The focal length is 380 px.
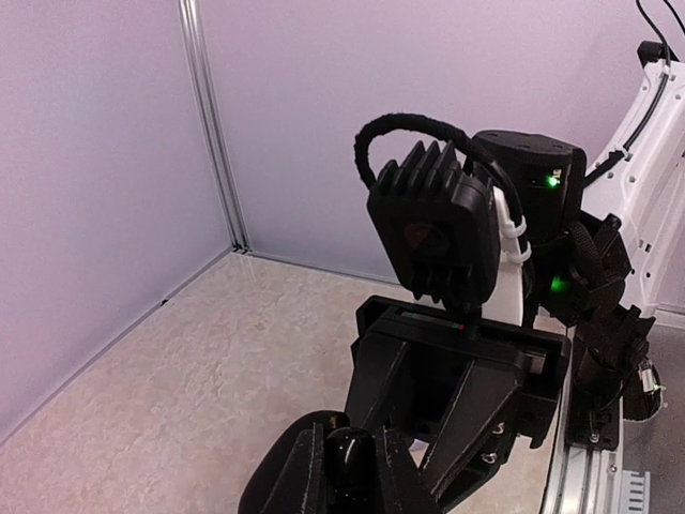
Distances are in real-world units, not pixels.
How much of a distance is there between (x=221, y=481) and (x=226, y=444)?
0.052 m

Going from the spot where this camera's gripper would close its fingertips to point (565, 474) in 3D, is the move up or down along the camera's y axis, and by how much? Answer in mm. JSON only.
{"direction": "down", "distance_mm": 187}

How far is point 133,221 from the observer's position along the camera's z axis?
647mm

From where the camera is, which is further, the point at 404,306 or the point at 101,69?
the point at 101,69

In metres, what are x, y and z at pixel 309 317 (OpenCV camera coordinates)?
(-0.056, 0.098, 0.615)

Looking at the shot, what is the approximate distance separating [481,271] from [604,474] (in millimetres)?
383

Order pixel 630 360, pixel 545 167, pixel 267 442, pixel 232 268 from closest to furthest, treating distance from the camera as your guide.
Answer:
pixel 545 167, pixel 630 360, pixel 267 442, pixel 232 268

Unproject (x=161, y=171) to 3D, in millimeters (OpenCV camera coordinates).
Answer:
(-366, -172, 686)

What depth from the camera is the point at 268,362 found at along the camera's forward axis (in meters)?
0.536

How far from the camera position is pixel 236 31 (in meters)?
0.628

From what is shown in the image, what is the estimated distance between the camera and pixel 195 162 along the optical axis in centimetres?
76.0

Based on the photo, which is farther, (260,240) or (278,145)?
(260,240)

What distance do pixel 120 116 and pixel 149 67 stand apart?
4.58 inches

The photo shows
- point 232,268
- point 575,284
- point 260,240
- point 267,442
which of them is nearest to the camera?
point 575,284

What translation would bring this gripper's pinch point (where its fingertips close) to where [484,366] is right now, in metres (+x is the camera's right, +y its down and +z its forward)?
(0.051, -0.010, 0.037)

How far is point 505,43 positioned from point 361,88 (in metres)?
0.247

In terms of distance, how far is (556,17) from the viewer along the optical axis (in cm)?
38.7

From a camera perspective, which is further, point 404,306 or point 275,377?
point 275,377

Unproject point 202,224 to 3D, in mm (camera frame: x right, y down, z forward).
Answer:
(-318, -75, 812)

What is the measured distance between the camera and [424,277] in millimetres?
131

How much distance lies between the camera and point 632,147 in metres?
0.222

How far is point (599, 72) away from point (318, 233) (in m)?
0.608

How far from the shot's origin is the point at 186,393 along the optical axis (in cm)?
49.4

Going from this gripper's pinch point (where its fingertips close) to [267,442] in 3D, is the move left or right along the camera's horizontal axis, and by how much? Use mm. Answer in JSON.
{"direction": "left", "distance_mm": 95}

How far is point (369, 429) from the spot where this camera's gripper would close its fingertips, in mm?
36

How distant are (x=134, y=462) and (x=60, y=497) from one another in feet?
0.429

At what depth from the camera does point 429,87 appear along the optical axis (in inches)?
20.97
